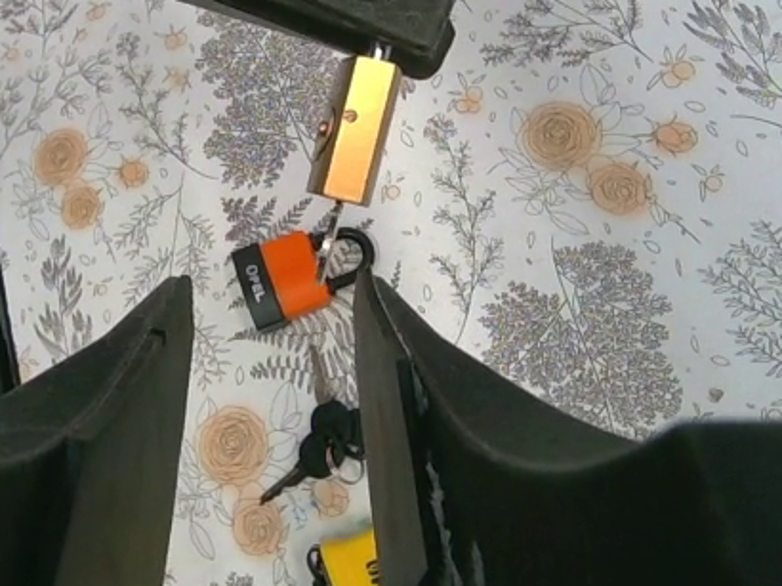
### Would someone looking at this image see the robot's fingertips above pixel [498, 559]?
Yes.

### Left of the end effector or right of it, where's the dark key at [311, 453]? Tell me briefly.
For the dark key at [311, 453], it's right.

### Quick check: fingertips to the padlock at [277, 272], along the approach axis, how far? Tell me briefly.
I'd say 13.9 cm.

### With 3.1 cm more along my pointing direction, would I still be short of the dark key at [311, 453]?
Yes

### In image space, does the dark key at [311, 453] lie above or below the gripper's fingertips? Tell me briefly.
In the image, the dark key at [311, 453] is below the gripper's fingertips.

